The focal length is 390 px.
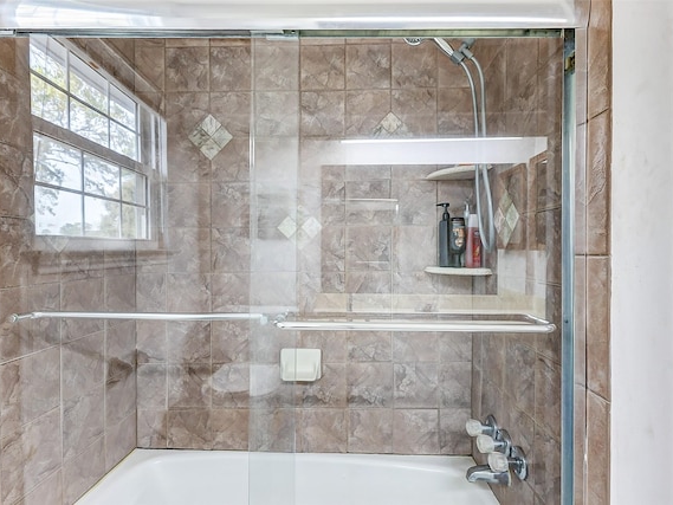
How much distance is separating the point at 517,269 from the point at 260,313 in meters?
0.75

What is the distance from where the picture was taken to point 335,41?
102 centimetres

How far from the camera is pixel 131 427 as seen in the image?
58.1 inches

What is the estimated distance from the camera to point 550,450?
0.92 metres

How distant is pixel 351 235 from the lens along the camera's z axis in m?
1.31

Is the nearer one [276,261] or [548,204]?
[548,204]

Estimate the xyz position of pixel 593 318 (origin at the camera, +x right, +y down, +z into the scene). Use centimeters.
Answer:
(51, 13, 77)

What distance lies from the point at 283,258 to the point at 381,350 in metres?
0.48

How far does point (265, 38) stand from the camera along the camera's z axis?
927 millimetres

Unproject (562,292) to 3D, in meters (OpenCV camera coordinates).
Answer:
(0.52, 0.09, 0.88)

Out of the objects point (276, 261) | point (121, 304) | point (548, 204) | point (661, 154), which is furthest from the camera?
point (121, 304)

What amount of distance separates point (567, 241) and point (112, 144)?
1383 mm

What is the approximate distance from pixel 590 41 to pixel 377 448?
1329 millimetres

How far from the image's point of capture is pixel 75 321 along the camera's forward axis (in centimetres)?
124

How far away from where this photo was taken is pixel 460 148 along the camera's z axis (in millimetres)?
1248

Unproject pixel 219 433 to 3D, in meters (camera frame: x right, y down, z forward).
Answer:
(-0.44, 0.69, 1.50)

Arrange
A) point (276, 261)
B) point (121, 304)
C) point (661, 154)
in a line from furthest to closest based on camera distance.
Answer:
1. point (121, 304)
2. point (276, 261)
3. point (661, 154)

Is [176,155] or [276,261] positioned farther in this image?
[176,155]

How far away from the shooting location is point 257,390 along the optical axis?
3.98 ft

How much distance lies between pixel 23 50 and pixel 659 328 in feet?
5.10

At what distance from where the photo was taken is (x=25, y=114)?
1092mm

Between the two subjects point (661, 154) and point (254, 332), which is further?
point (254, 332)

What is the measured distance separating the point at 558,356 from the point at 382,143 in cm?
81
